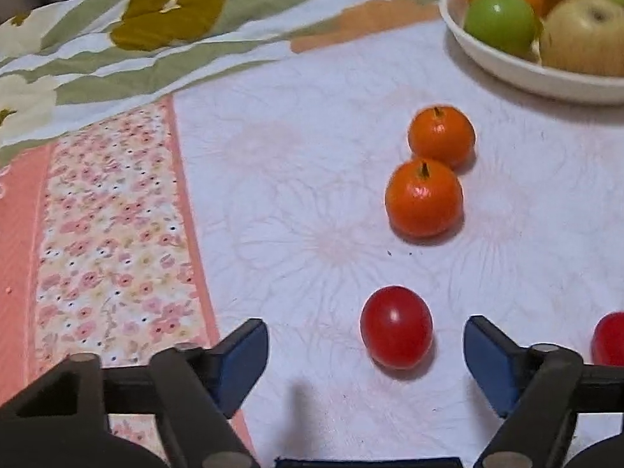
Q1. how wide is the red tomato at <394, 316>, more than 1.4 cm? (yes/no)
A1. yes

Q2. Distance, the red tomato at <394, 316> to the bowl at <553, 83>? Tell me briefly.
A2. 18.9 cm or so.

